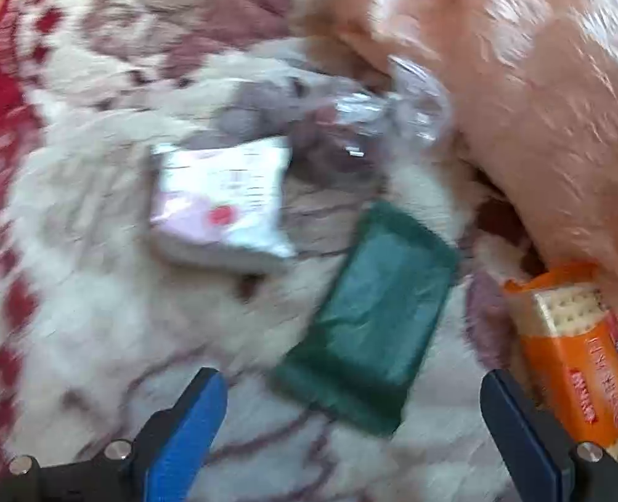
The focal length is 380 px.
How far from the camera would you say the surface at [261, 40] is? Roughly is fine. The depth is 27 cm.
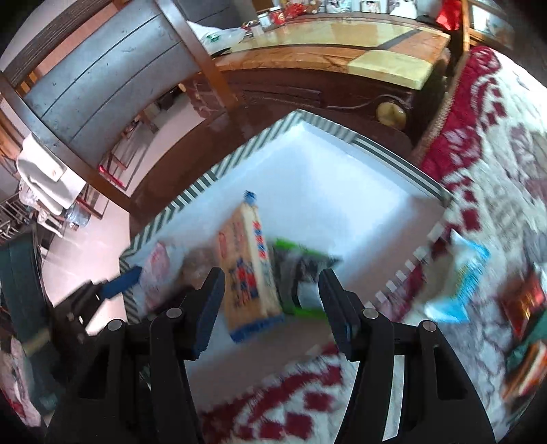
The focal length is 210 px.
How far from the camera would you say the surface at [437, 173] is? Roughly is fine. The depth is 19 cm.
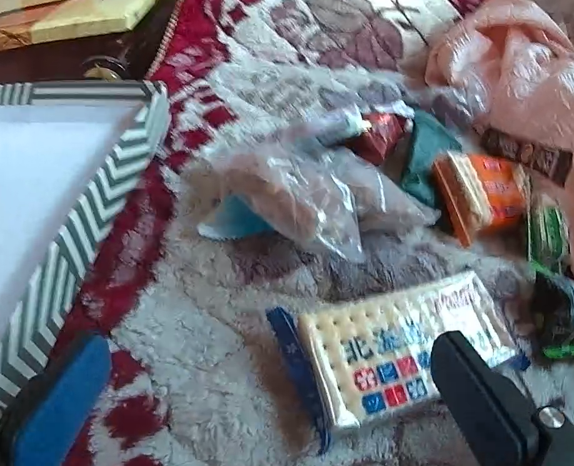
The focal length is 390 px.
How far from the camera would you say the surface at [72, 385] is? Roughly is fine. The depth is 8 cm.
